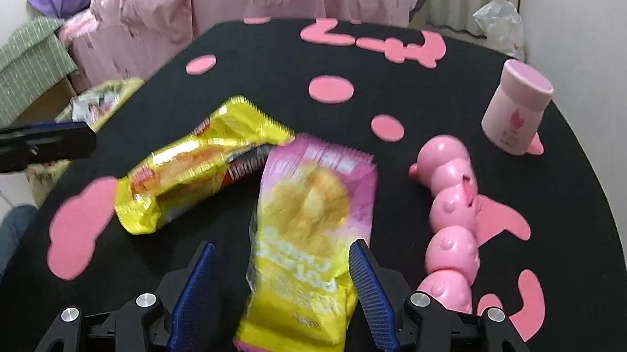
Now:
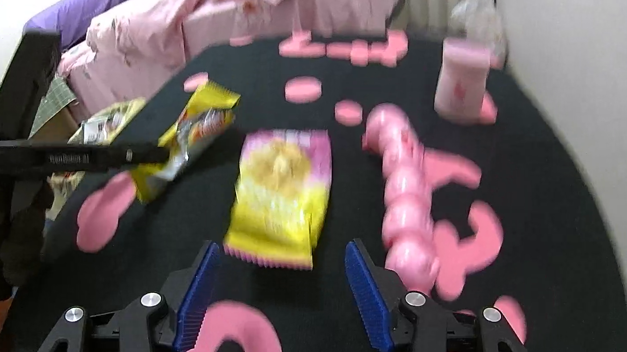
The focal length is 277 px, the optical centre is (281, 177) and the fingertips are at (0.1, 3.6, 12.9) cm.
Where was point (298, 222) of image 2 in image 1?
[332, 303]
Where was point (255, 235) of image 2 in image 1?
[278, 329]
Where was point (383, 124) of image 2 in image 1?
[441, 160]
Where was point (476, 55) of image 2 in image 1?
[539, 82]
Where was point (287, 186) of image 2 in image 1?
[319, 236]
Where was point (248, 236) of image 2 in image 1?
[268, 329]
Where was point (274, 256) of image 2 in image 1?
out of view
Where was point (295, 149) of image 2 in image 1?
[332, 180]
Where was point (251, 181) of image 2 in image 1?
[274, 232]
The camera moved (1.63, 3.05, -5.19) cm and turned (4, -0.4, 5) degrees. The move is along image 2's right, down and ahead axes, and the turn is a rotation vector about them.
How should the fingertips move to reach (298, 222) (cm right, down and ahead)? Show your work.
Match in image 1: (332, 303)
Lens distortion: small
Without the rotation = (332, 303) rotated by (-4, 0.4, -5) degrees = (348, 322)
Parallax in y = 322 − 222 = 100 px
Pixels from centre = 322 − 177 = 145 px
Depth = (focal length × move down − pixels from centre × move ahead) ÷ parallax = (277 × 3.05 − 145 × (-5.19)) ÷ 100 = (844.85 − (-752.55)) ÷ 100 = 1597.4 ÷ 100 = 16.0 cm
Right of the camera = (x − centre x) × depth ÷ focal length = (298 − 281) × 16.0 ÷ 277 = 1.0 cm
Down from the camera = (y − centre y) × depth ÷ focal length = (222 − 177) × 16.0 ÷ 277 = 2.6 cm
Offset = (right, down, depth) − fingertips = (1.0, 2.6, 16.0) − (0.1, 3.6, 12.9) = (0.9, -1.0, 3.1) cm
If I closed now, would that point be between the fingertips? no
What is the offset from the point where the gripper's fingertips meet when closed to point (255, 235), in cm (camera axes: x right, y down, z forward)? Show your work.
Match in image 1: (278, 329)
Lens distortion: too large to triangulate
Depth by eye ≈ 14.2 cm
Right of the camera = (x − centre x) × depth ÷ focal length = (255 − 281) × 14.2 ÷ 277 = -1.3 cm
Down from the camera = (y − centre y) × depth ÷ focal length = (235 − 177) × 14.2 ÷ 277 = 3.0 cm
Offset = (right, down, depth) − fingertips = (-1.3, 3.0, 14.2) − (0.1, 3.6, 12.9) = (-1.4, -0.6, 1.3) cm
If I closed now, would that point be between the fingertips? maybe
